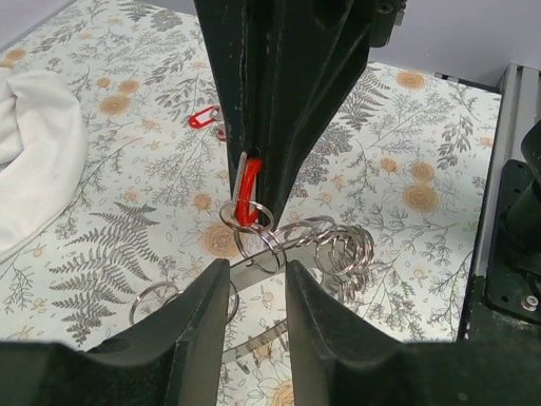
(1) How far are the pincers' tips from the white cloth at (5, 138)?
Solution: It's 434 millimeters.
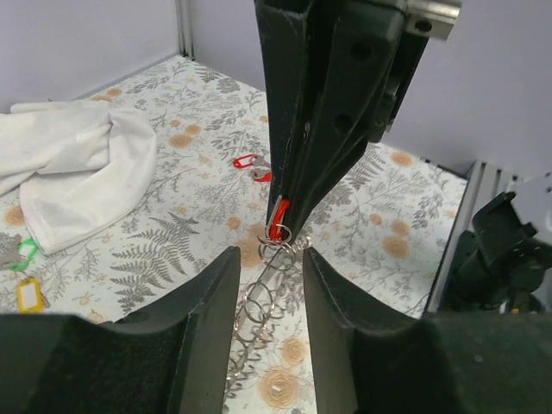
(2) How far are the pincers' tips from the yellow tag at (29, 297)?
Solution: It's 372 millimeters.
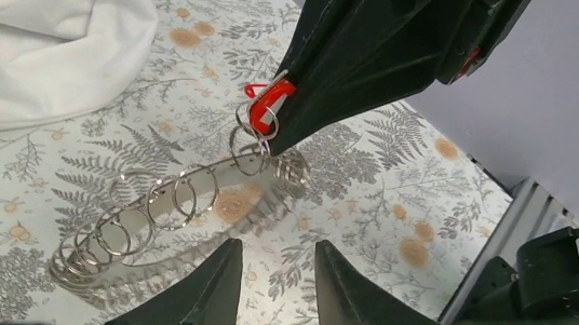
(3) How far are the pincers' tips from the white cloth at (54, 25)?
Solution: It's 440 millimeters.
